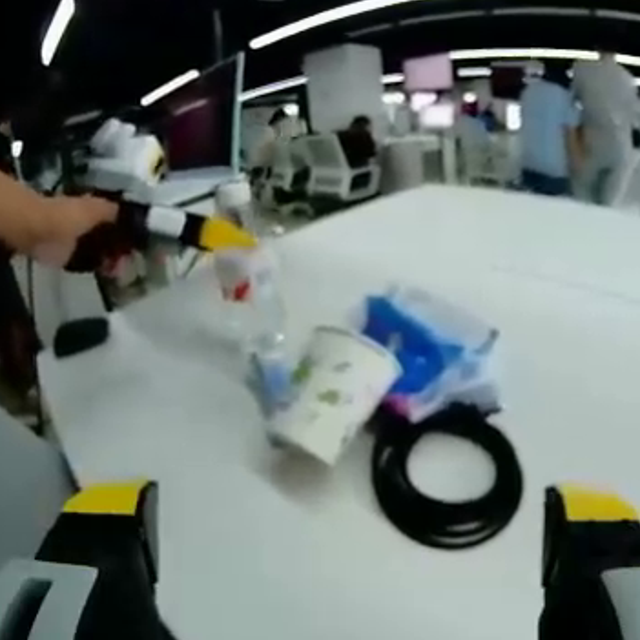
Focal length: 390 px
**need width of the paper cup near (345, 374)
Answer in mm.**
56 millimeters.

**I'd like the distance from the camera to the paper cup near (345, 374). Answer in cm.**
24.4 centimeters.

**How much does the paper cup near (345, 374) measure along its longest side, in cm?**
8.3 centimeters.

